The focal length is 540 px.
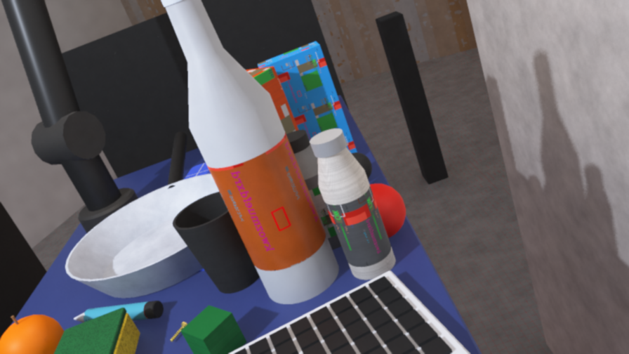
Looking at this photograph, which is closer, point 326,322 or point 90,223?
point 326,322

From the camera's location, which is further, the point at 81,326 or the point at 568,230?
the point at 568,230

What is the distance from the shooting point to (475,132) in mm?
2666

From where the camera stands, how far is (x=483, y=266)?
1749 millimetres

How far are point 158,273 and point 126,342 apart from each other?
9.5 cm

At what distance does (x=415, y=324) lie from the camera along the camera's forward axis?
408mm

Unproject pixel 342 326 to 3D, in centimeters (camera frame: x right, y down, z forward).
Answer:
(2.2, 12.1, 43.9)

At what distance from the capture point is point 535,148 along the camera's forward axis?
97.0cm

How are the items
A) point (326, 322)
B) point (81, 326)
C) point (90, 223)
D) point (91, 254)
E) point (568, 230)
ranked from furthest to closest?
point (568, 230) > point (90, 223) > point (91, 254) > point (81, 326) > point (326, 322)

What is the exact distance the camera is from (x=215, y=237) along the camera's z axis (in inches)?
20.92

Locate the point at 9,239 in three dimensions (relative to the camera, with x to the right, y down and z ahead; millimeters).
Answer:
(-620, 126, 1107)

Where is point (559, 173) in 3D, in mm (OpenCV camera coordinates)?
(408, -6, 907)

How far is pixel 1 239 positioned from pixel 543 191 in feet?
3.460

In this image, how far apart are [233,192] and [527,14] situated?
1.878 feet

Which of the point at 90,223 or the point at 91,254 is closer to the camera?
the point at 91,254

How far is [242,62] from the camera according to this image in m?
1.124

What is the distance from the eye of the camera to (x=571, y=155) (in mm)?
835

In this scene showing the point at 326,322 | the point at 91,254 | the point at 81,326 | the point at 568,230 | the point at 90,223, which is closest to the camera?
the point at 326,322

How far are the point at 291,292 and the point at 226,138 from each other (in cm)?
16.1

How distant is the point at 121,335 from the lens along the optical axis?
20.29 inches

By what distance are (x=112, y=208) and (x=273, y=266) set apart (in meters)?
0.442

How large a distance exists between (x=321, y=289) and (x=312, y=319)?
0.060 metres

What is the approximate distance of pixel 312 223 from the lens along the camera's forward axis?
0.501 m
